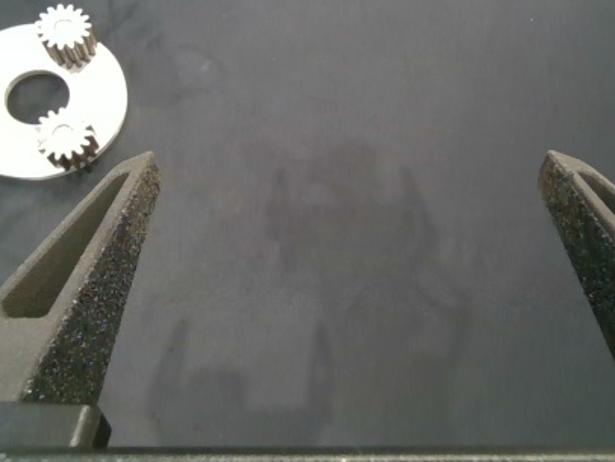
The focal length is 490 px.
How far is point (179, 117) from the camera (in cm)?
41.6
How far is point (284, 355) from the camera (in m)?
0.369
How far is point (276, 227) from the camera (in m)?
0.399
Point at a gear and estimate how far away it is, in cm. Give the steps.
Location: (65, 32)
Endpoints: (44, 44), (92, 28)
Span in the image = √((92 - 44)² + (44 - 28)²) = 51 px
Real span ≈ 3.8 cm
Distance from the camera = focal length × real span / span in the image = 490 × 3.8 / 51 = 36.5 cm
